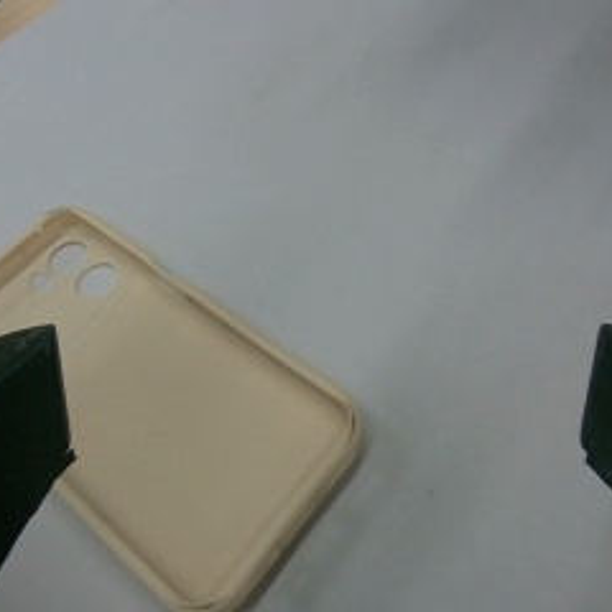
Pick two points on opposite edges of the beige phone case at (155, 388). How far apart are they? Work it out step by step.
True size ≈ 8.3 cm
Edge pixels: (59, 484), (229, 315)
Size in pixels = √((229 − 59)² + (484 − 315)²) = 240 px
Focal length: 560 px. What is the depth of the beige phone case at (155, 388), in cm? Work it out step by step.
Depth = focal length × true size ÷ size in pixels = 560 × 8.3 ÷ 240 = 19.4 cm
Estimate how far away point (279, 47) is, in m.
0.31
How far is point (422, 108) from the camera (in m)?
0.27
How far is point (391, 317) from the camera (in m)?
0.20
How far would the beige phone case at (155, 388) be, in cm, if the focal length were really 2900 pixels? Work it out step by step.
Depth = focal length × true size ÷ size in pixels = 2900 × 8.3 ÷ 240 = 100.3 cm
